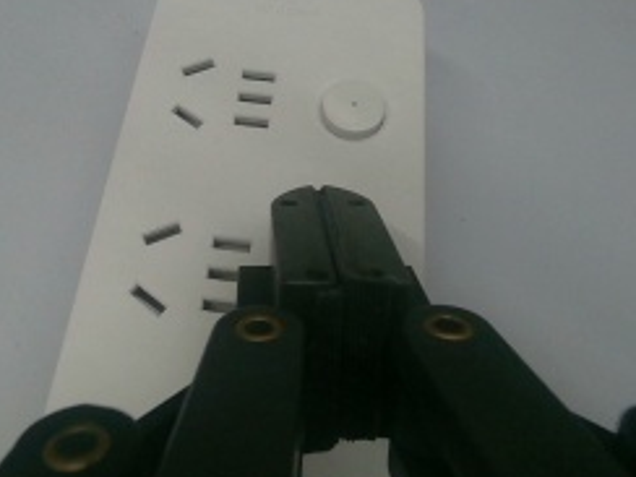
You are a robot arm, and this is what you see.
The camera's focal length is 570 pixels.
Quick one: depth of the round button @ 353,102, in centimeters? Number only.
12.7

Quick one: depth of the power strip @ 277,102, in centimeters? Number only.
12.8

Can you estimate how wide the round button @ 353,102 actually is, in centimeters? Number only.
1.4

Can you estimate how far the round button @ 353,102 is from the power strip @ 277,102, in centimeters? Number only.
1.7

